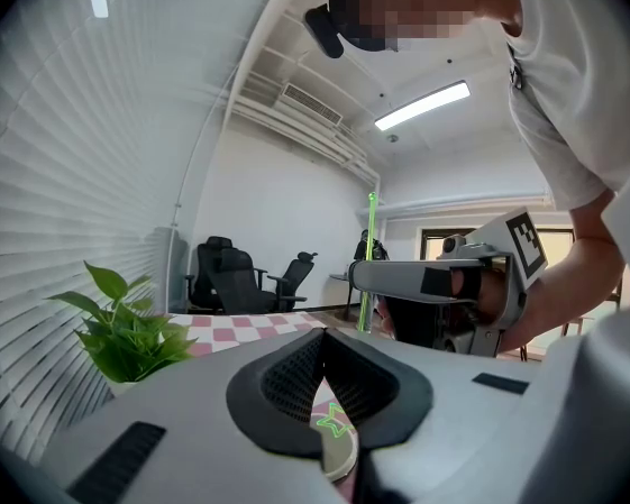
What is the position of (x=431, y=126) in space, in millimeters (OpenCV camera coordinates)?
(1798, -1962, 1910)

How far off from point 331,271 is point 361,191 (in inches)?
70.39

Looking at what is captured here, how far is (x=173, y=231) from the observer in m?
0.772

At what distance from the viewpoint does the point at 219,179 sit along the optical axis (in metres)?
1.911

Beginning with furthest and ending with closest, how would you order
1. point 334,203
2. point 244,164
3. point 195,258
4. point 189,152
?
1. point 334,203
2. point 244,164
3. point 195,258
4. point 189,152

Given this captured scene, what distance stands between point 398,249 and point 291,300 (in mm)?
2464

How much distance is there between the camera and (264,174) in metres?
2.246

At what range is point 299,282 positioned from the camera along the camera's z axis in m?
1.983

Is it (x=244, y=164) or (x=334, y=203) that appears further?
(x=334, y=203)

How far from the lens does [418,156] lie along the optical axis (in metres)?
2.586

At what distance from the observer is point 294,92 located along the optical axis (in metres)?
1.550

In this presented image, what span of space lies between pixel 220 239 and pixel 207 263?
91.5 cm

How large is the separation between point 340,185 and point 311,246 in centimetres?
131.5

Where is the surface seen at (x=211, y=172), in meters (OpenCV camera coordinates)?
(-1.314, -0.996, 1.843)

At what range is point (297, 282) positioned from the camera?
200.5 centimetres

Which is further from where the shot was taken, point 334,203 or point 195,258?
point 334,203

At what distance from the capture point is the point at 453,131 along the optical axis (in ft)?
6.029
